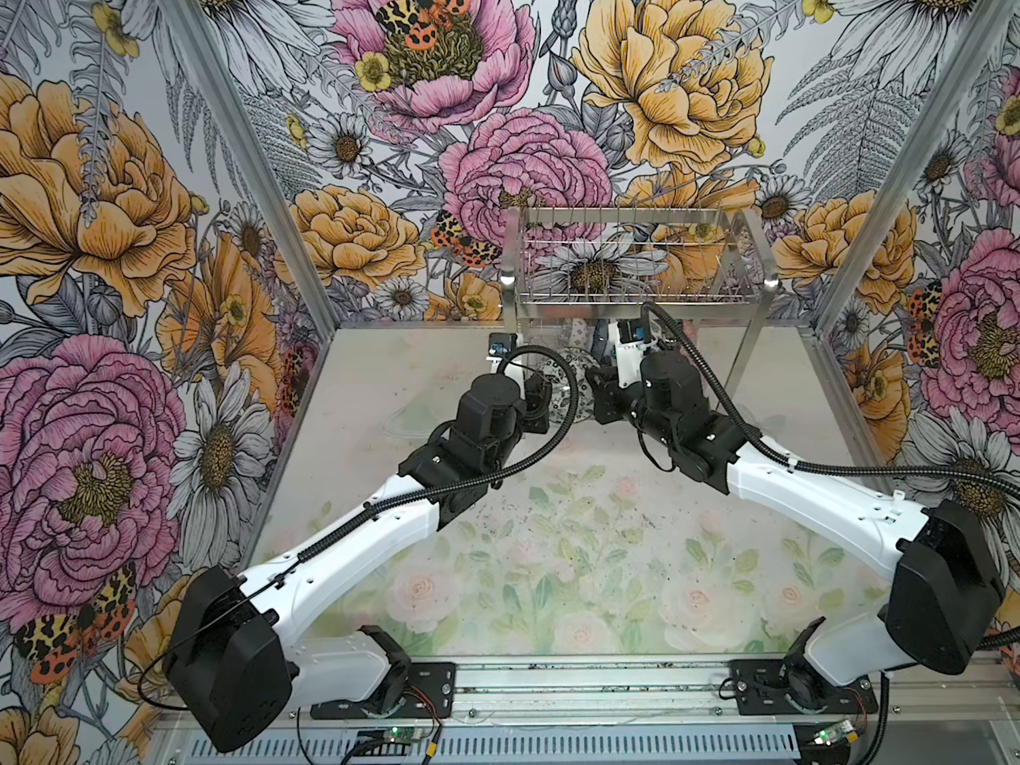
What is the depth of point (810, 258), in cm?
114.6
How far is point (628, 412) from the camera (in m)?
0.694
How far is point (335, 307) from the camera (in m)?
1.223
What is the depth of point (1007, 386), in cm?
78.0
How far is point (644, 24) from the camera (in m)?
0.803
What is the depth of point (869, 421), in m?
1.113
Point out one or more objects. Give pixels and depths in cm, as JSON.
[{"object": "white slotted cable duct", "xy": [737, 745], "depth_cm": 71.9}, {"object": "green circuit board", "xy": [394, 734], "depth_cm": 71.5}]
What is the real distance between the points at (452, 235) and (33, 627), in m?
0.837
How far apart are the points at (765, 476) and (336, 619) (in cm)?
69.2
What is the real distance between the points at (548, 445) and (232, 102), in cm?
78.7
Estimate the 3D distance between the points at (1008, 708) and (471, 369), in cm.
105.3
